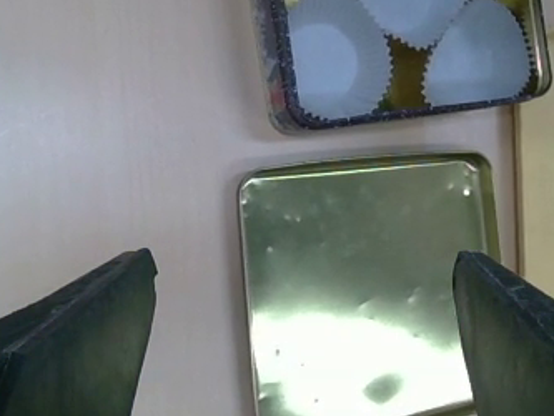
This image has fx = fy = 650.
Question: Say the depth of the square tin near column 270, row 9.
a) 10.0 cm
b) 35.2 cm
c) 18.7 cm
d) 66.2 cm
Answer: b

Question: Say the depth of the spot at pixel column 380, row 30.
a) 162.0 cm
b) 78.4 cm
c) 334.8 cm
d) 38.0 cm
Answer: d

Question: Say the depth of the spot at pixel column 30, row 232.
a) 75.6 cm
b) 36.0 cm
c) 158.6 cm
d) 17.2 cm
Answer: b

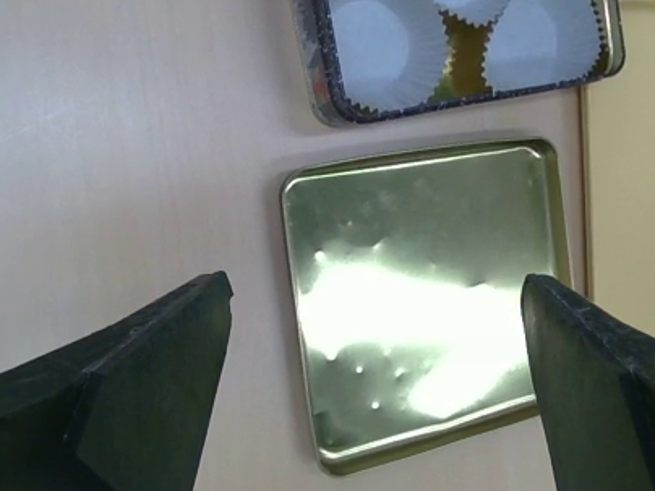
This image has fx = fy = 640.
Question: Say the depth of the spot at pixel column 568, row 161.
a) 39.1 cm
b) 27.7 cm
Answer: a

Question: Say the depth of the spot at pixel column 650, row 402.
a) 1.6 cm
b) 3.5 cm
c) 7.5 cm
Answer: c

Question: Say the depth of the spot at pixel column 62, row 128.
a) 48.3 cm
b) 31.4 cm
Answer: b

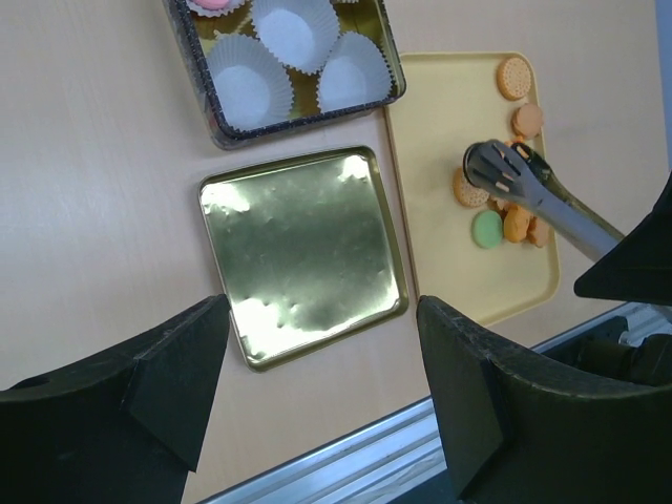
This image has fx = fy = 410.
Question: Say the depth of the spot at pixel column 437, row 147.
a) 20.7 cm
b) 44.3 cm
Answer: b

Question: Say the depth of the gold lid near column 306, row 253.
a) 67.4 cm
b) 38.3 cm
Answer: b

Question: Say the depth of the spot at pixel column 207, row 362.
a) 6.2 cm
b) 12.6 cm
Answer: b

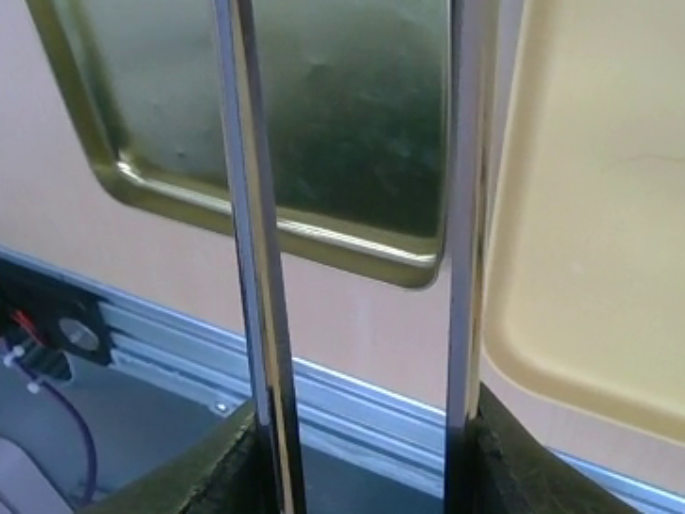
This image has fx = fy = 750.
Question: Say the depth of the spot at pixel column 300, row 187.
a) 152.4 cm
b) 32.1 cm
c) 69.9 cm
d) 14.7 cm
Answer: b

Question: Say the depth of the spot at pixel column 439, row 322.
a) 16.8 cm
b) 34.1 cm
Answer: b

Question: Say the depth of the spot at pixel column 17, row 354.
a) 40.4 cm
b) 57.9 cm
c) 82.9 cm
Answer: b

